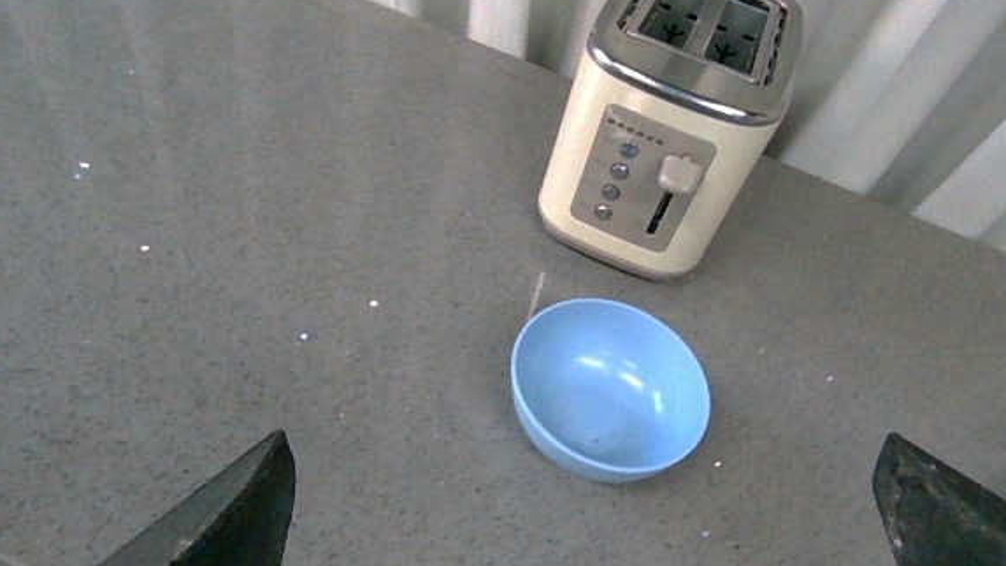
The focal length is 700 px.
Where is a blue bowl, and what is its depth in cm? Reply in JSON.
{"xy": [610, 387], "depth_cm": 51.0}
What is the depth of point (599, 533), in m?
0.442
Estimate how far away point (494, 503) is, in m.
0.441
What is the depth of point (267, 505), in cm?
8.9
